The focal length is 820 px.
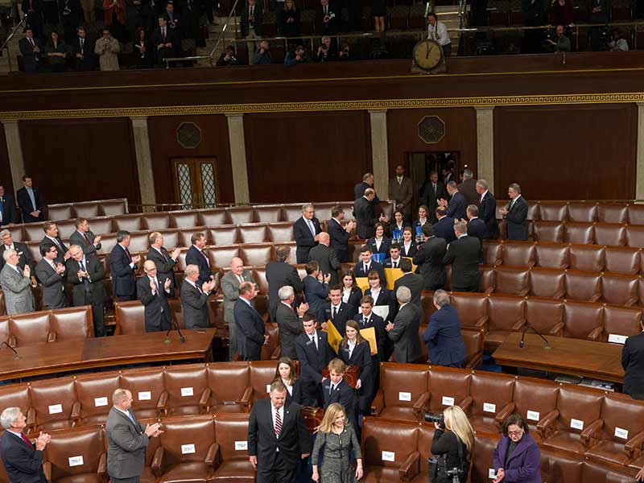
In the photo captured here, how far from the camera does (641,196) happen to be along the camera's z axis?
14883 millimetres

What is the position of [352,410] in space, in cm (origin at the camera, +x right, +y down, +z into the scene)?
(28, 155, 752)

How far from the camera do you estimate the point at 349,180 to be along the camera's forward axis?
1667cm

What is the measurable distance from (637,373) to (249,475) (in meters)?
3.53

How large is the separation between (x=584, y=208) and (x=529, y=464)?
299 inches

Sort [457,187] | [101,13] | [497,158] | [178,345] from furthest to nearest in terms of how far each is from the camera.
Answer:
[101,13], [497,158], [457,187], [178,345]

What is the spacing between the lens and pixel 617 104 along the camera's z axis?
48.4 ft

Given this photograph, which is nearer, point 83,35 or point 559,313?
point 559,313

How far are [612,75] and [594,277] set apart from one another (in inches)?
230

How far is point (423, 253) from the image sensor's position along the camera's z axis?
397 inches

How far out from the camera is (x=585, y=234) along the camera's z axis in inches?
474

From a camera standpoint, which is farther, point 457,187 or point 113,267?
point 457,187

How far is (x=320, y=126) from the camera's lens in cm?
1656

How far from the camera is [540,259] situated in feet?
36.9

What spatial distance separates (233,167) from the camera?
1705 centimetres

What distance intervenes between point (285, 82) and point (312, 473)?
10464 millimetres

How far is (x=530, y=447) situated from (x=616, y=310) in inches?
133

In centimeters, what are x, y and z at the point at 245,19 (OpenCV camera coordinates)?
(-160, -461, 1708)

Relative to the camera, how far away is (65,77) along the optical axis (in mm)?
16859

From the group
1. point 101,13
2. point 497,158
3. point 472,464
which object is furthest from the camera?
point 101,13

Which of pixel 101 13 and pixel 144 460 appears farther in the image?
pixel 101 13

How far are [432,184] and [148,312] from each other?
22.3 feet

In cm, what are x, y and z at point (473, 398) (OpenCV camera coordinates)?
(144, 148, 778)
